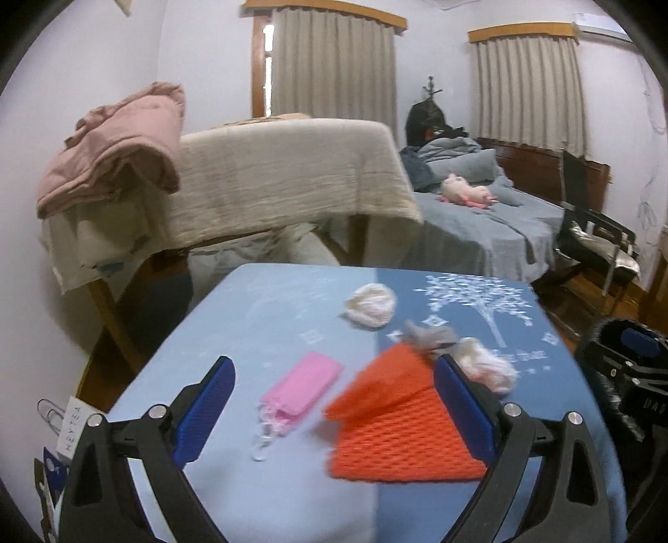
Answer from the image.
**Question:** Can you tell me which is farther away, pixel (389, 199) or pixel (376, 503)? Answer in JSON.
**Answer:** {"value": "pixel (389, 199)"}

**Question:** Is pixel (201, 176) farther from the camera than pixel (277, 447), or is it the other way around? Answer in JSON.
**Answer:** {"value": "pixel (201, 176)"}

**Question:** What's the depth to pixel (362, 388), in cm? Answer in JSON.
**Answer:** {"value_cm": 17.7}

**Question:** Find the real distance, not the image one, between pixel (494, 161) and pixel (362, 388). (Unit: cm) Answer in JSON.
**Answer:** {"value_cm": 180.7}

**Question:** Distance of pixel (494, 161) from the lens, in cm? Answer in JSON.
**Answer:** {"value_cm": 132.4}

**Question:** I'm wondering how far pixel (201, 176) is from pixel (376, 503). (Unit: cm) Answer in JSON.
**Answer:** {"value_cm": 65.3}

